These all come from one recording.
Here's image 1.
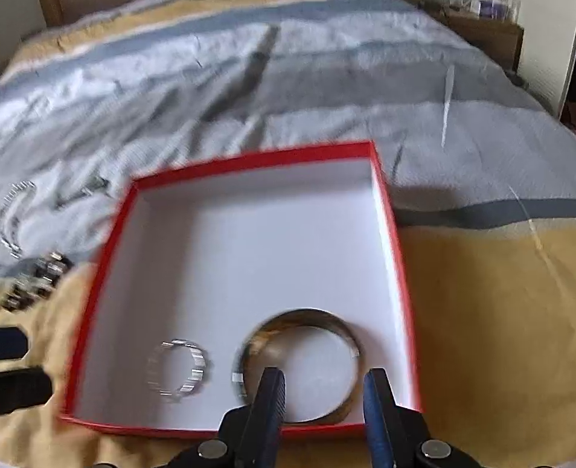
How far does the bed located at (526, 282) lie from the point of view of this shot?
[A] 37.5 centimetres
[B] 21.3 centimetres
B

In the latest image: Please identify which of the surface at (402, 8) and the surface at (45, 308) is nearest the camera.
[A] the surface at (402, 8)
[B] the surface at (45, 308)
B

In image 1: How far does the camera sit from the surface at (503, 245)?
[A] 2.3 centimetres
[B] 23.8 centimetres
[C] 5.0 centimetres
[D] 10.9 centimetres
B

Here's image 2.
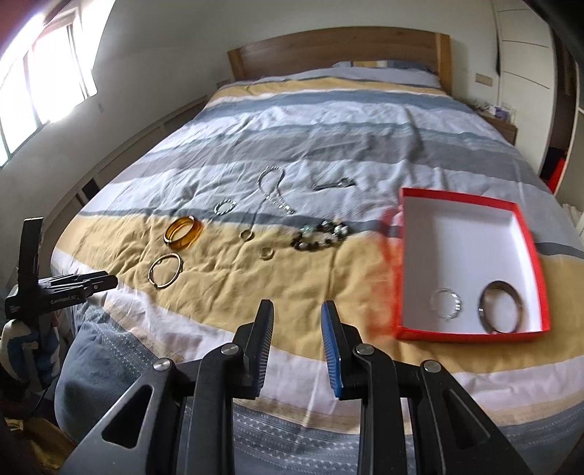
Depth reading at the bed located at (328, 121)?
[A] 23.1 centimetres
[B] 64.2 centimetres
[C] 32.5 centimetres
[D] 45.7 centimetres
B

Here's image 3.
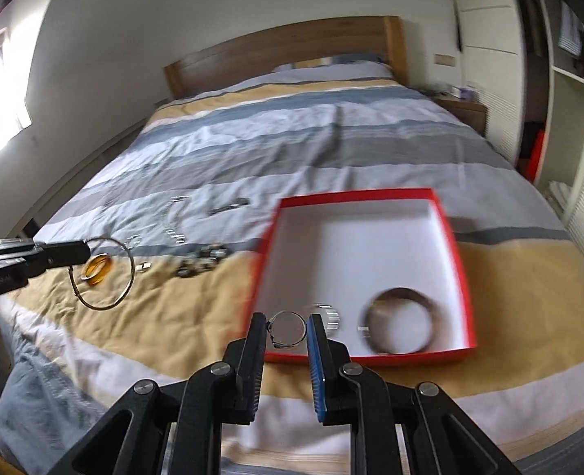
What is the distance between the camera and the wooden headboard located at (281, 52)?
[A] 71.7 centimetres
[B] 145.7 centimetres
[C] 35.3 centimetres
B

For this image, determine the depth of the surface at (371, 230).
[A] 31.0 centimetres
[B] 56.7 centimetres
A

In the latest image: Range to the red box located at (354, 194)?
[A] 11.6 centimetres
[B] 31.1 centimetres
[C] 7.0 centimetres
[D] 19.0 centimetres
B

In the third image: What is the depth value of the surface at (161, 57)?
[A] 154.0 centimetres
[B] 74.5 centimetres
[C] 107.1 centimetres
A

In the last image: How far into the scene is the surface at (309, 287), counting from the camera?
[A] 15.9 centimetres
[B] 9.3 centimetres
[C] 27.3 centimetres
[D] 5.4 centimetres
C

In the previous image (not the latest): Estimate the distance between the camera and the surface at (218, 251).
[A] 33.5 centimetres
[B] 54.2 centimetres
A

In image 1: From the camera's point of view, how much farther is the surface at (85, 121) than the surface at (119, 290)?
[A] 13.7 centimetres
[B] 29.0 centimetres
B

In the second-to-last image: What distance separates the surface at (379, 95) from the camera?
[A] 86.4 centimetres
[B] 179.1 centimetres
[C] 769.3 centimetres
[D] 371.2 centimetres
A

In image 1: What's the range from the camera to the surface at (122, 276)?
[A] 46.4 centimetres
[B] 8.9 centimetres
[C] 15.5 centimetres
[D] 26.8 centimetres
D

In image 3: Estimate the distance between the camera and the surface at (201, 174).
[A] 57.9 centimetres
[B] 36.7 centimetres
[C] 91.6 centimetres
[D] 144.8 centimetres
A

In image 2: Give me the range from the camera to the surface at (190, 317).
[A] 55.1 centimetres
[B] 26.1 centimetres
B

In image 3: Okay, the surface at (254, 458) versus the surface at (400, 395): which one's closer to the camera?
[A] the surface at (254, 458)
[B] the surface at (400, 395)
B

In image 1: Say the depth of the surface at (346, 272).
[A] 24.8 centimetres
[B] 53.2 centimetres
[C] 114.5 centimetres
A

